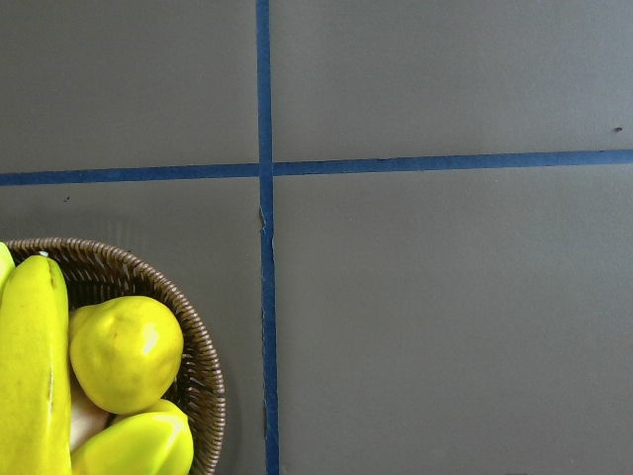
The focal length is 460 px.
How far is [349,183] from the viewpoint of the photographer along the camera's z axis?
345mm

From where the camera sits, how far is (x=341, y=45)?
1.129 feet

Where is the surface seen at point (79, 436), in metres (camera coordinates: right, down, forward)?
(-0.155, 0.131, 0.296)

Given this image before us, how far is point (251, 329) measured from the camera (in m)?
0.351

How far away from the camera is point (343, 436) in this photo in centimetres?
34.8

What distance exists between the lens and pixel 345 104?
1.130ft

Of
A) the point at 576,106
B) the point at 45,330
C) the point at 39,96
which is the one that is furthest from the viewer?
the point at 39,96

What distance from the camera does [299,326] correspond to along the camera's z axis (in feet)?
1.147

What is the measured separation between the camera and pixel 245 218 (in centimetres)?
35.1

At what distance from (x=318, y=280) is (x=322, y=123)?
11.9 cm

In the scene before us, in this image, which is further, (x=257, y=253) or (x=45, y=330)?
(x=257, y=253)

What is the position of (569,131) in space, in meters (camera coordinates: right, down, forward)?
(0.184, -0.077, 0.334)

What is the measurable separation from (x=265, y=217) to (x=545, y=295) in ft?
0.710

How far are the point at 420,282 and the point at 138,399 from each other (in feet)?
0.686

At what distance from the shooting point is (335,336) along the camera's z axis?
1.142 feet

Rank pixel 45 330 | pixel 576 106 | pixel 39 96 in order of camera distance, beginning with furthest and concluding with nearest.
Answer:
1. pixel 39 96
2. pixel 576 106
3. pixel 45 330

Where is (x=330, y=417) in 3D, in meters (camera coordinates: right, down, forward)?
(0.010, 0.138, 0.348)

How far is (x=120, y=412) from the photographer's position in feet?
0.950

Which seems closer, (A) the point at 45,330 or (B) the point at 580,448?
(A) the point at 45,330

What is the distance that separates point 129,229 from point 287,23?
0.200 meters

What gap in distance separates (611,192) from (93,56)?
40.6 cm

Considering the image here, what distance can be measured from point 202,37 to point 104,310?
21.4 centimetres
